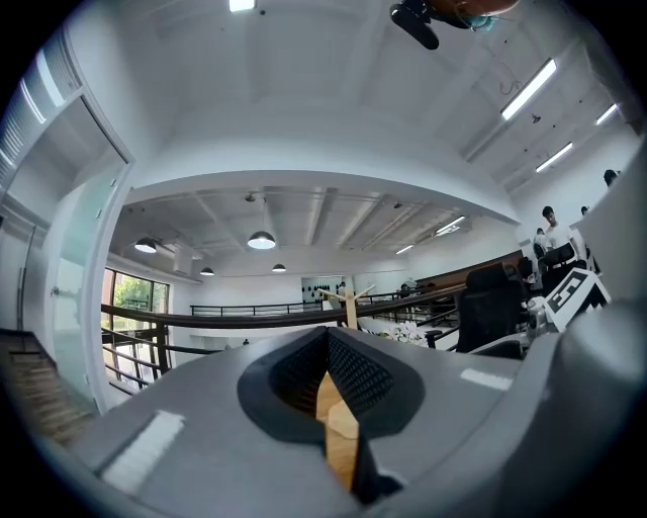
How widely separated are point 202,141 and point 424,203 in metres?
5.138

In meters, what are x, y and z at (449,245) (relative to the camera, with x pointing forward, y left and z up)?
(5.477, -5.335, 0.356)

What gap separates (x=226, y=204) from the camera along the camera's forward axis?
340.9 centimetres

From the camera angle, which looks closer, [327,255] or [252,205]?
[252,205]

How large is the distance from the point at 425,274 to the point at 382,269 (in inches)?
81.87

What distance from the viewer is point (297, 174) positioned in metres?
1.248

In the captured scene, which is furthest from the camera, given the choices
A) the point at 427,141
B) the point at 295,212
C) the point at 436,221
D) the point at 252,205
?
the point at 436,221

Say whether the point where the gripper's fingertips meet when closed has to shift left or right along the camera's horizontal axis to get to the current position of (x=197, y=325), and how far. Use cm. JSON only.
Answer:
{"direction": "left", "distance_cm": 84.3}

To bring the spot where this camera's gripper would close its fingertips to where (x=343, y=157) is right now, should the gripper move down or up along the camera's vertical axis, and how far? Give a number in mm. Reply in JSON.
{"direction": "up", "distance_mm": 1019}

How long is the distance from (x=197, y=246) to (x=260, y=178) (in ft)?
18.292

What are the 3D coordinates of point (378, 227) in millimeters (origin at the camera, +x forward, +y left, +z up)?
(5617, -2050, 1021)

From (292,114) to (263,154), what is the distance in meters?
0.885

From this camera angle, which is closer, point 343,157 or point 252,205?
point 343,157

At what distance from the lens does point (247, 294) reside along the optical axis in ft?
19.590

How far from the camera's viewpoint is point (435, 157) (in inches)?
73.42

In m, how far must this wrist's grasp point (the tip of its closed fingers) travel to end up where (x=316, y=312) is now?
0.937

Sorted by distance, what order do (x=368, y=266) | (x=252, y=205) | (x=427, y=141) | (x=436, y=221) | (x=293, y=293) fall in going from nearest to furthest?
(x=427, y=141)
(x=252, y=205)
(x=436, y=221)
(x=293, y=293)
(x=368, y=266)

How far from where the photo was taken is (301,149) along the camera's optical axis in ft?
4.288

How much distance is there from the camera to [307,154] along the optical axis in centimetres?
129.5

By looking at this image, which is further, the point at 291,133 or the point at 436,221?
the point at 436,221

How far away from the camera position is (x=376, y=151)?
1.523m

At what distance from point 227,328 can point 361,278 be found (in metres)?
6.528

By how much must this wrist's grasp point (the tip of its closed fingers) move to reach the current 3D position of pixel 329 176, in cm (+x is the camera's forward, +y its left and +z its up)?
(120.1, -2.7, 76.4)

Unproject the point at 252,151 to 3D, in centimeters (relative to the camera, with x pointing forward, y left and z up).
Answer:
(120.2, 69.2, 97.3)

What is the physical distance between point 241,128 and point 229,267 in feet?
19.953

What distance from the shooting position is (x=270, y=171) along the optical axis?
1172 millimetres

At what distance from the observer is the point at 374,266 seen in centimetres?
732.9
